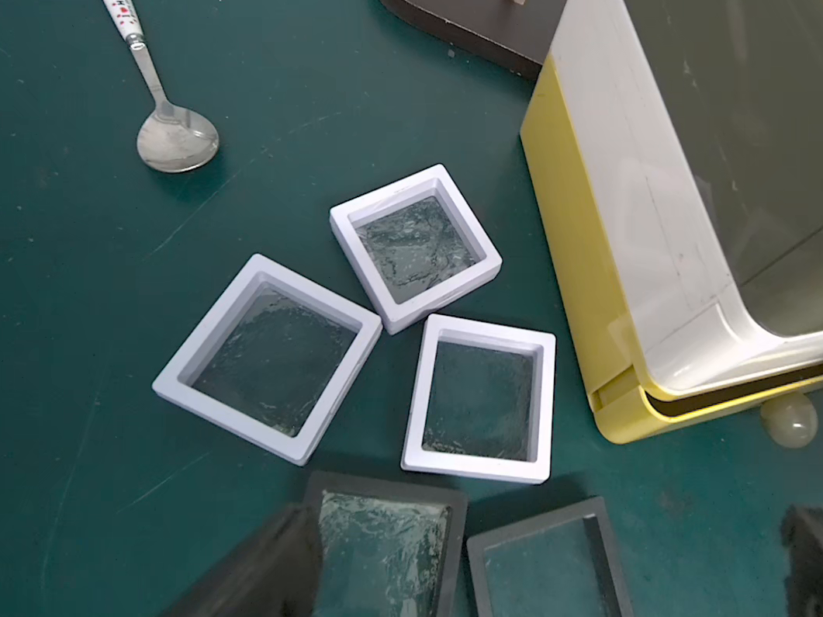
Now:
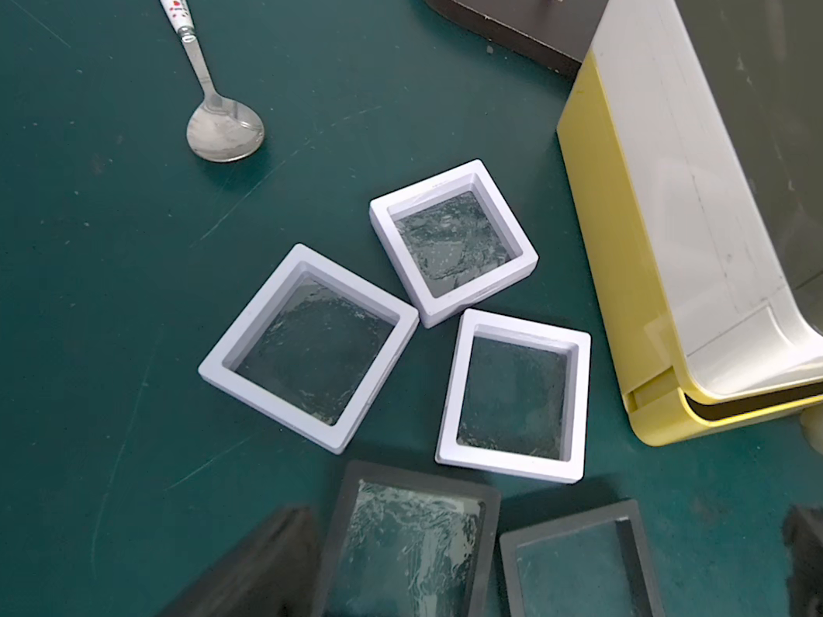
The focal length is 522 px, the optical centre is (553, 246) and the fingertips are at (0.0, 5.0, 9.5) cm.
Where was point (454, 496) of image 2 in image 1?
[420, 502]
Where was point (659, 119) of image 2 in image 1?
[615, 121]
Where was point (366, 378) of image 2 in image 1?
[328, 387]
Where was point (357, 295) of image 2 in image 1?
[317, 304]
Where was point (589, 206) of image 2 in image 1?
[552, 207]
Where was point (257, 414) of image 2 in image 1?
[216, 429]
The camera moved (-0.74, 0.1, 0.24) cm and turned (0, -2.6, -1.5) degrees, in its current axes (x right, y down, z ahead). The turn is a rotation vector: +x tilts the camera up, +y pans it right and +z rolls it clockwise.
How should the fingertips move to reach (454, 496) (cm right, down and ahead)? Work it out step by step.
In image 1: (420, 502)
Lens distortion: small, but non-square pixels can throw off triangulation
Depth by eye ~ 23.2 cm
Right of the camera ~ -4.4 cm
Down from the camera ~ 10.4 cm
From the fingertips = (right, down, depth) - fingertips = (-4.4, 10.4, 23.2) - (0.0, 5.0, 9.5) = (-4.4, 5.4, 13.7) cm
Would closing now pinch that exact spot? no
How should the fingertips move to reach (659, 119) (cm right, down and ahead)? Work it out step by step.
In image 1: (615, 121)
Lens distortion: small
With the camera's turn undone = (615, 121) rotated by (0, 2.6, 1.5) degrees = (642, 122)
Shift in x = 642 - 659 = -17 px
Pixels from centre = 642 - 553 = 89 px
Depth = (focal length * move right - pixels from centre * move ahead) / shift = (522 * (-0.74) - 89 * 0.24) / (-17) = (-386.28 - 21.36) / (-17) = -407.64 / (-17) = 24.0 cm
Right of the camera ~ 4.9 cm
Down from the camera ~ -5.5 cm
From the fingertips = (right, down, depth) - fingertips = (4.9, -5.5, 24.0) - (0.0, 5.0, 9.5) = (4.9, -10.5, 14.5) cm
Would closing now pinch that exact spot? no
